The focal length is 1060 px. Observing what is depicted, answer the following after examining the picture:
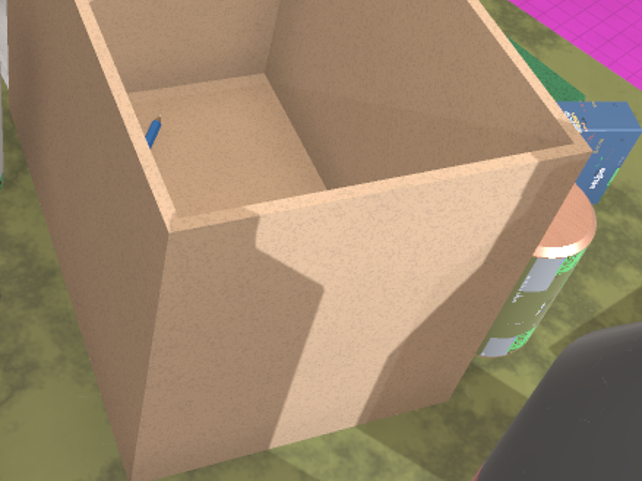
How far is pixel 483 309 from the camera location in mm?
569

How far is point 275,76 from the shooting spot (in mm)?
781

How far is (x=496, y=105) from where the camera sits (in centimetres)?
53.4

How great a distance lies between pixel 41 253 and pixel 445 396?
0.265 metres

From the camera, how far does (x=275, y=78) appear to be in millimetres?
781

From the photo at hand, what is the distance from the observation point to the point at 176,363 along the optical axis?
19.16 inches

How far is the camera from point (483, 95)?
54.3 centimetres

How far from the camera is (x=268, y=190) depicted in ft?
2.377

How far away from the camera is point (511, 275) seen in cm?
55.1

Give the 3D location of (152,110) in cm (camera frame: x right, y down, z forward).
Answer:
(-12.1, -9.4, 75.1)

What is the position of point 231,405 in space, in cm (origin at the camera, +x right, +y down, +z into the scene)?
(-4.6, 8.5, 54.3)

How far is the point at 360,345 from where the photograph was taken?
21.52 inches

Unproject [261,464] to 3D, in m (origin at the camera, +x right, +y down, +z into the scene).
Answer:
(-0.034, 0.126, 0.599)
